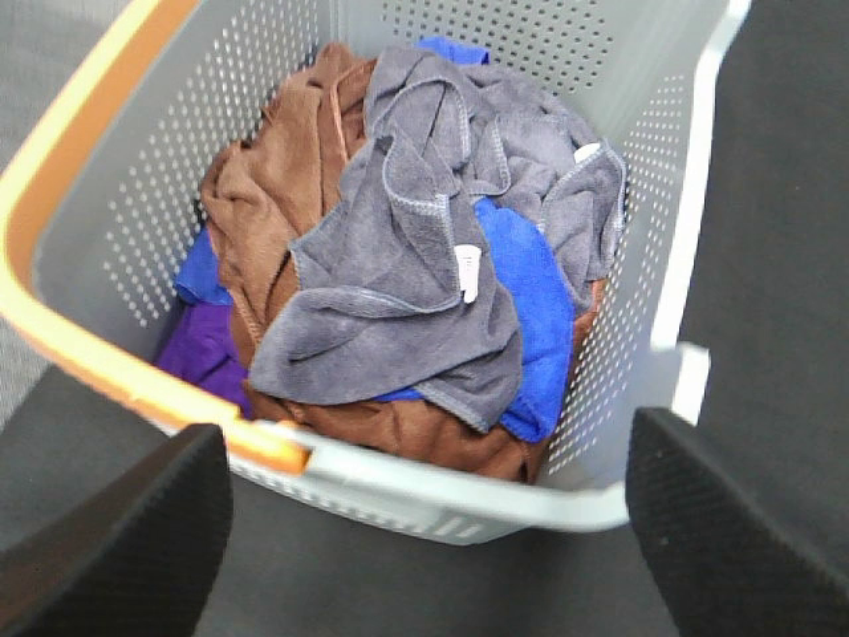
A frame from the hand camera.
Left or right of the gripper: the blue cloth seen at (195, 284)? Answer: left
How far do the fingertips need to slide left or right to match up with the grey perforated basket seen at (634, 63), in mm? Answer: right by 151
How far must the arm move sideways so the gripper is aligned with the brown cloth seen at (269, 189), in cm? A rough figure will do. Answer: left by 9
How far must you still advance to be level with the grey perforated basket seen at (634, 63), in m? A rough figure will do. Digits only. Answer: 0.37
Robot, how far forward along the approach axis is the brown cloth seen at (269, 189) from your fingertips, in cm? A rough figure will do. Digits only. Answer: 29
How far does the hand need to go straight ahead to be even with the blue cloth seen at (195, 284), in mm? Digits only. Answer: 268
